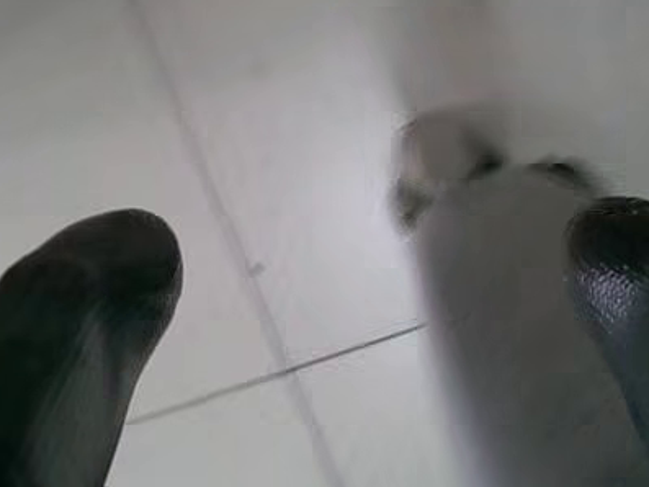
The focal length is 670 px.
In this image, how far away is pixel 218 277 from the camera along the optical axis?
0.61 m

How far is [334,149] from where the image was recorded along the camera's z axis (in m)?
0.58

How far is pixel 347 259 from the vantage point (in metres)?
0.60

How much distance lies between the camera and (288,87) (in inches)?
22.32

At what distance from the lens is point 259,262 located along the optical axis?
60.7 cm

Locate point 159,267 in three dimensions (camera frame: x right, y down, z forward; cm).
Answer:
(-2.3, 0.3, 9.0)

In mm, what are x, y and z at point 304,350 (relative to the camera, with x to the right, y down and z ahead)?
(-18, 99, 620)

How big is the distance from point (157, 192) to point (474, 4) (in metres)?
0.32

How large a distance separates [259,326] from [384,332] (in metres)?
0.12

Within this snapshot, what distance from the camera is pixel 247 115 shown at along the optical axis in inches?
22.59

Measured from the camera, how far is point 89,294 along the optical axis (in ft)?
0.24

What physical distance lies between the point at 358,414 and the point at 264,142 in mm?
288

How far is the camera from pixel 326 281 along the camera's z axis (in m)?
0.61

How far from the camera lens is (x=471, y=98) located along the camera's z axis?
560 mm

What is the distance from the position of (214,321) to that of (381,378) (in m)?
0.17

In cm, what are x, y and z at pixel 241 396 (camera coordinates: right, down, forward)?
(-8.5, 15.4, 67.9)

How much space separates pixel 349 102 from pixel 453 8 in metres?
0.12

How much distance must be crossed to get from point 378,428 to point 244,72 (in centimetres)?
37.0
